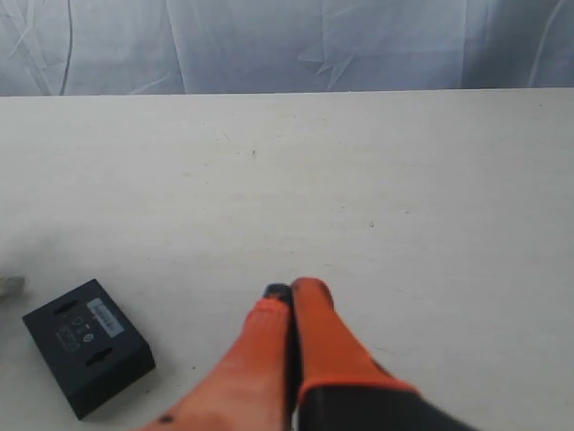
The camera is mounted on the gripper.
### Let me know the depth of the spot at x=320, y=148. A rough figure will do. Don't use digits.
Fifty-six centimetres.

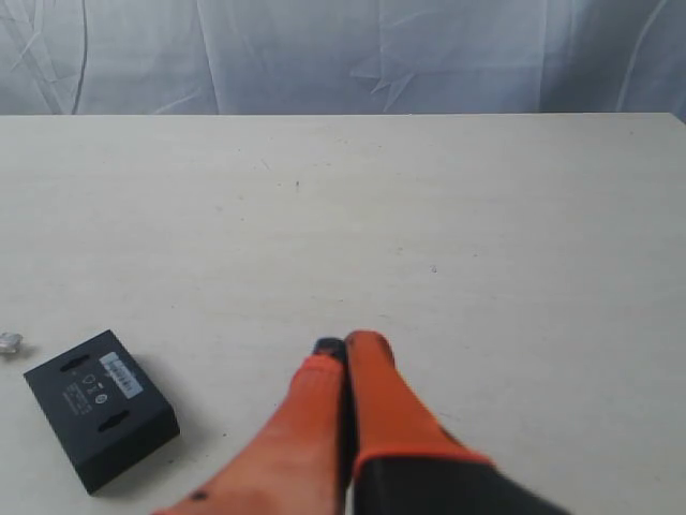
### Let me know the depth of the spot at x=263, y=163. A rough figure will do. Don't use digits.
Fifty-nine centimetres.

